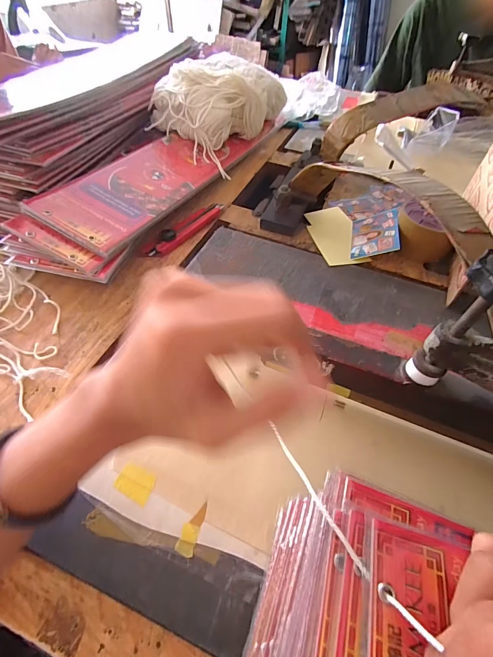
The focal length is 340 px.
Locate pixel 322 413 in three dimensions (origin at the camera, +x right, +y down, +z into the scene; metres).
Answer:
(0.067, 0.075, 0.294)

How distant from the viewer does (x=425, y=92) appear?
0.526 meters

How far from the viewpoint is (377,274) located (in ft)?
1.388

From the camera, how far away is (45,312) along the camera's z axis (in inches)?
13.98

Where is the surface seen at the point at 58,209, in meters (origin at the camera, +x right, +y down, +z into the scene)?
(-0.207, -0.132, 0.370)

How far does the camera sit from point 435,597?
15.7cm

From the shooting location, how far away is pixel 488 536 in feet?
0.521

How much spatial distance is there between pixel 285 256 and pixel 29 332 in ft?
1.003

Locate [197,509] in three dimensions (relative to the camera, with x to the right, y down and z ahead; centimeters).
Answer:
(-3.6, 13.2, 24.4)

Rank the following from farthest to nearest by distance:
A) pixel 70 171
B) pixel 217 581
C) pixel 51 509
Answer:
pixel 70 171
pixel 217 581
pixel 51 509

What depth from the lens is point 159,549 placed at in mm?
229

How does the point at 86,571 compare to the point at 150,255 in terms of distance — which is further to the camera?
the point at 150,255

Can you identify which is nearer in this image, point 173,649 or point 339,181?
point 173,649

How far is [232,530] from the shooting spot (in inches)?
9.39

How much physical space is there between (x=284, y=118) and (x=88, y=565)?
80.6 centimetres

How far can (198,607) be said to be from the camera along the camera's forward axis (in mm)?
212

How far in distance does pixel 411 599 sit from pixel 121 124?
0.629 metres

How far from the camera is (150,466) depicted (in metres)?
0.259

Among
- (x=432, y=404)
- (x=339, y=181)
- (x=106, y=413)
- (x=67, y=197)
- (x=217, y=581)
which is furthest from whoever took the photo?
(x=339, y=181)

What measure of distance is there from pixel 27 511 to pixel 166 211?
0.351m

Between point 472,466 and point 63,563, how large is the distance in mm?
309

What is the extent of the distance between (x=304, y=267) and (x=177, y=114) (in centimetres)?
32.0
